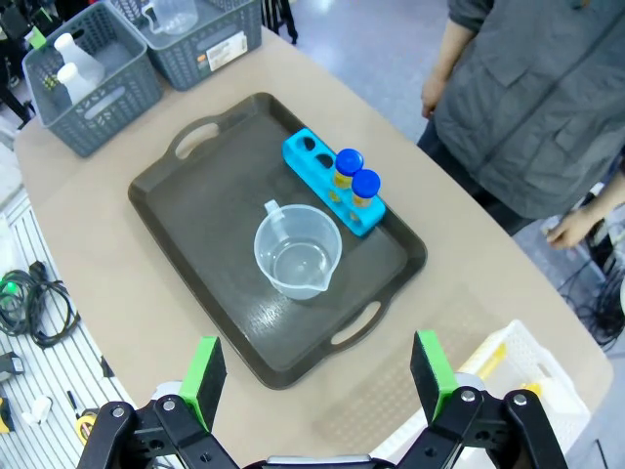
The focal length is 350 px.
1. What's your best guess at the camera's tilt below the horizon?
~71 deg.
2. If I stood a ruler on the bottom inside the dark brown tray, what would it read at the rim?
~2.4 cm.
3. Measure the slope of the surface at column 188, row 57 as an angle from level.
~85 deg.
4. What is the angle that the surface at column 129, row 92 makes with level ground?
~86 deg.
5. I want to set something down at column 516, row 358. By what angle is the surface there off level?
~76 deg.
